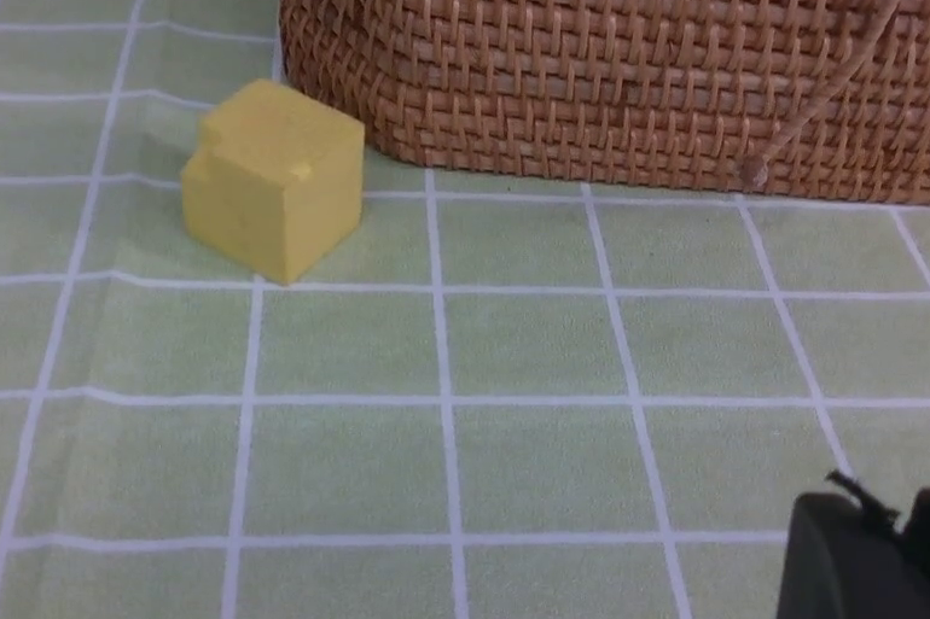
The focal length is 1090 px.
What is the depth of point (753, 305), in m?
0.30
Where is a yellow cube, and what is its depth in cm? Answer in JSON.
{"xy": [274, 175], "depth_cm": 27.0}
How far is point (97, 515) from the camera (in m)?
0.23
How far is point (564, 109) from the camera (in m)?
0.31
